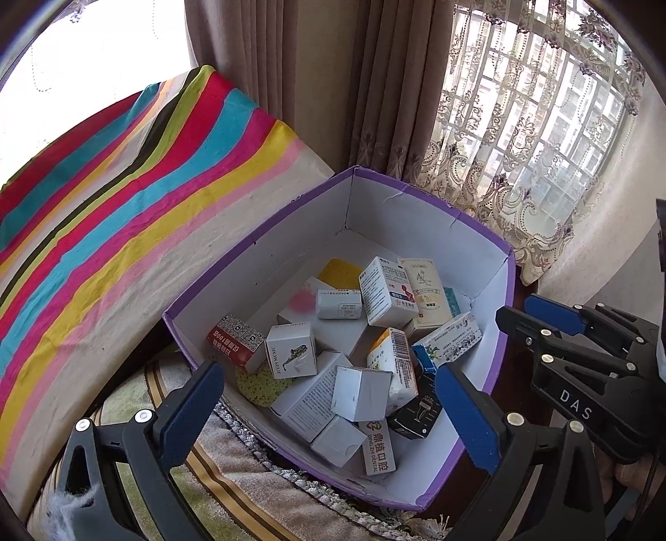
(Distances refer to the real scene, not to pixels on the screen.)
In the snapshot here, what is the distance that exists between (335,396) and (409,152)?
2.938 ft

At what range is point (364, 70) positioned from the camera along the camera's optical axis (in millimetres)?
652

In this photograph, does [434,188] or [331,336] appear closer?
[331,336]

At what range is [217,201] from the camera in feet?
0.904

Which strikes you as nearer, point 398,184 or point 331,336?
point 331,336

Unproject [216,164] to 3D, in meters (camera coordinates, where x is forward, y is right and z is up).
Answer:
(0.330, -0.169, 0.187)

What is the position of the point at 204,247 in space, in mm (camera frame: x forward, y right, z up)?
(231, -122, 40)

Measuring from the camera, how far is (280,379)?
251 millimetres

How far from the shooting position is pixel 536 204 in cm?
70.4

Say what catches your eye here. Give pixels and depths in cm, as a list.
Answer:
- striped colourful cloth (125,200): 28.2 cm
- purple-rimmed white cardboard box (258,250): 25.6 cm

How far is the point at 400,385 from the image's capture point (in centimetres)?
20.4

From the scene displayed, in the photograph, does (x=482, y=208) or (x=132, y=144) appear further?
(x=482, y=208)

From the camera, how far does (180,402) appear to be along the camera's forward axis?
0.068m

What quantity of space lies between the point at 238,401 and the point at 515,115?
1.043 meters

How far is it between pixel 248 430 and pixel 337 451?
3.24 inches

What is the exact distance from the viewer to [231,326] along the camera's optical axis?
0.252 metres

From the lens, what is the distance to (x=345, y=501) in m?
0.115

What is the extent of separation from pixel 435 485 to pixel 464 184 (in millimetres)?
1031
